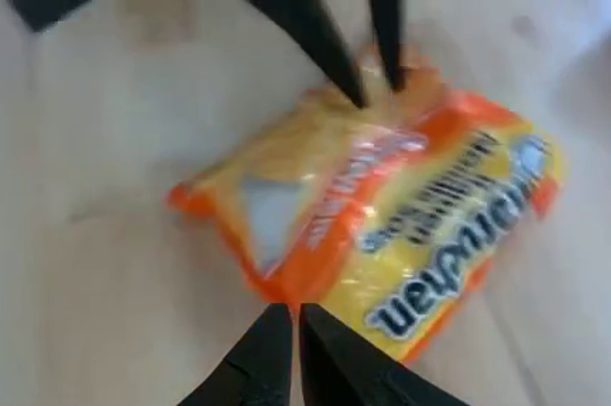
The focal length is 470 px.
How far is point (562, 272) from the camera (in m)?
0.182
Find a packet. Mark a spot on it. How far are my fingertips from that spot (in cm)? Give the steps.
Where the fingertips would meet: pixel (304, 330), depth ≈ 10.9 cm
Packet: pixel (388, 223), depth ≈ 15.5 cm
Ahead = object depth − fingertip depth = 15.5 − 10.9 = 4.6 cm
Right of the fingertips ≈ 3.3 cm
Down from the fingertips ≈ -2.8 cm
Total distance = √(ahead² + right² + down²) = √(4.6² + 3.3² + (-2.8)²) = 6.3 cm
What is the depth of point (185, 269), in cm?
19.1
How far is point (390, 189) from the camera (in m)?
0.161
